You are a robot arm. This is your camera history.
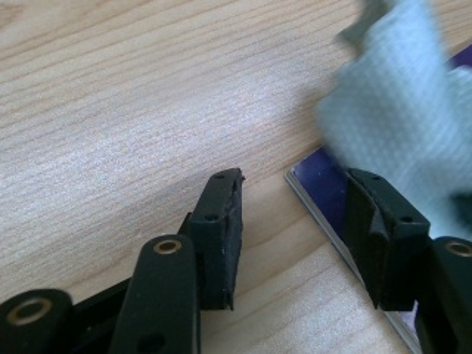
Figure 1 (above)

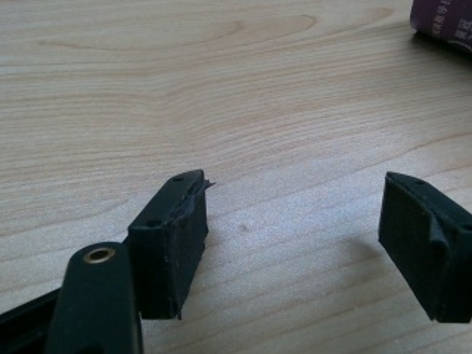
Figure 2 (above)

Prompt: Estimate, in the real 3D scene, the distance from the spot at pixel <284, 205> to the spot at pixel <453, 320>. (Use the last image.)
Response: 6 centimeters

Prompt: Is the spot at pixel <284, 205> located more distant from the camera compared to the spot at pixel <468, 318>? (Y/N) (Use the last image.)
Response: Y

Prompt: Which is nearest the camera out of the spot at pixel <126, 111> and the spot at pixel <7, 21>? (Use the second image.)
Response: the spot at pixel <126, 111>

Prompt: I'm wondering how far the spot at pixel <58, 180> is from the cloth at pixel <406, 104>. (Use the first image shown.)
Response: 11 centimeters

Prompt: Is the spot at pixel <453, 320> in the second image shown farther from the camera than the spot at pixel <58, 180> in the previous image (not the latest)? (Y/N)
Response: N

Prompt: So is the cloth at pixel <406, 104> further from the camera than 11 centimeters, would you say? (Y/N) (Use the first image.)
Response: N

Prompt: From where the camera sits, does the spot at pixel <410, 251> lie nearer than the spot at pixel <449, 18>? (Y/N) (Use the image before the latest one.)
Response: Y

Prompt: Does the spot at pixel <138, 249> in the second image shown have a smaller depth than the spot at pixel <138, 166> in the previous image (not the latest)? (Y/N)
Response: Y

